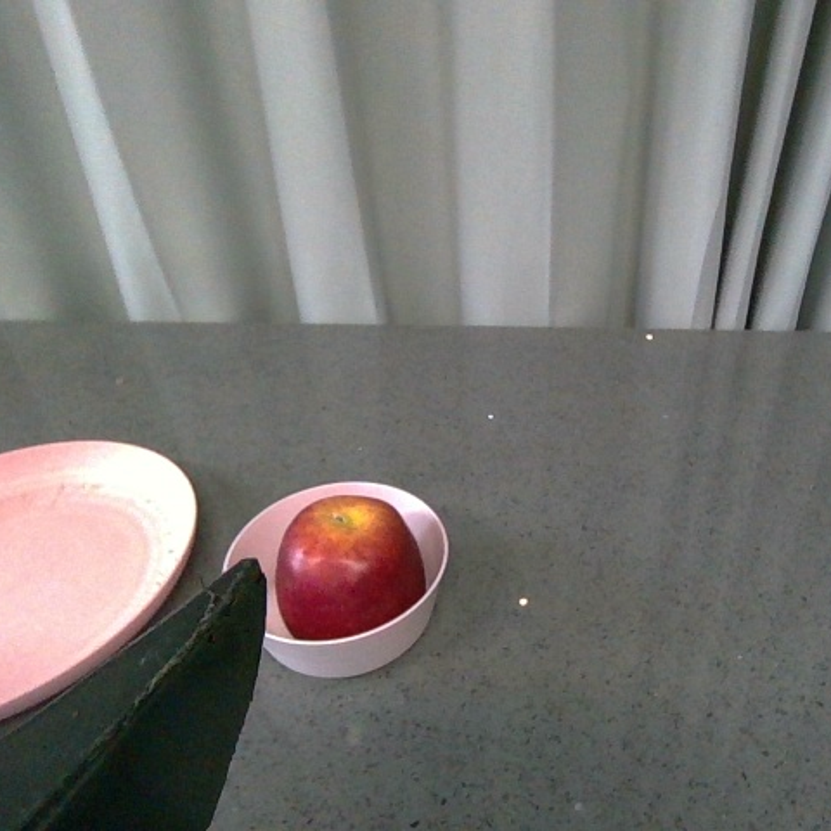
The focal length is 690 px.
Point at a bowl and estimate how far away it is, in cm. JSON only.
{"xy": [360, 653], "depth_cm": 35.2}
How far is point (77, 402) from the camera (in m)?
0.610
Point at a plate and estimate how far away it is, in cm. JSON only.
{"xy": [68, 535], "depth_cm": 45.7}
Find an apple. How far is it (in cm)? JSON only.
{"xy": [348, 572], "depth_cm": 34.0}
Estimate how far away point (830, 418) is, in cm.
58.3
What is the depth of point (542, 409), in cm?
59.9
